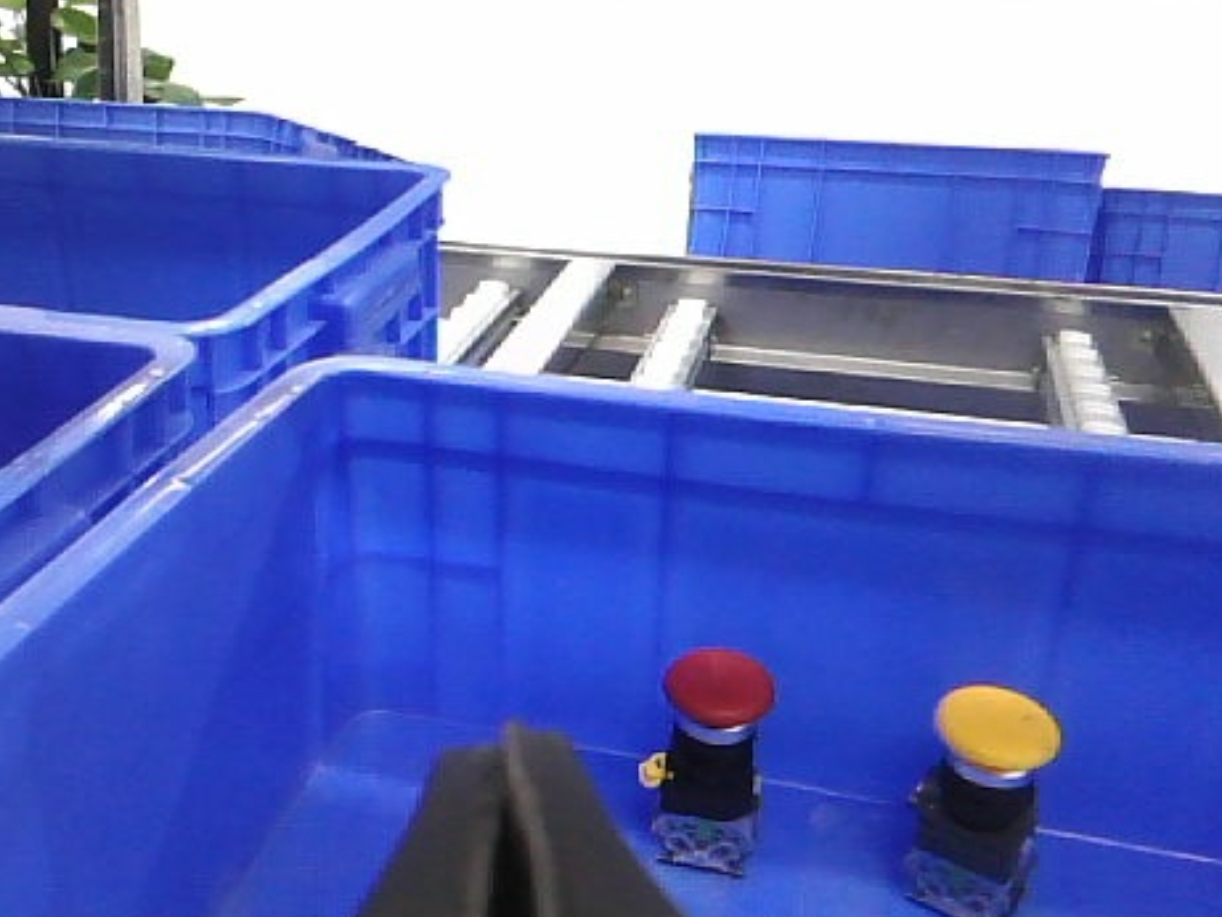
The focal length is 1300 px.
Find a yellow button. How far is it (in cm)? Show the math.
Location: (992, 724)
Opposite edges: (937, 727), (1058, 727)
Size in pixels = 1058 - 937 = 121 px
Physical size: about 3.7 cm
Depth = focal length * physical size / size in pixels = 1300 * 3.7 / 121 = 39.8 cm
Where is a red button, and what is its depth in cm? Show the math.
Location: (719, 685)
Opposite edges: (664, 689), (775, 689)
Size in pixels = 775 - 664 = 111 px
Physical size: about 3.7 cm
Depth = focal length * physical size / size in pixels = 1300 * 3.7 / 111 = 43.3 cm
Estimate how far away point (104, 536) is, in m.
0.361
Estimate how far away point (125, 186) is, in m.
0.815
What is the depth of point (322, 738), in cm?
51.0
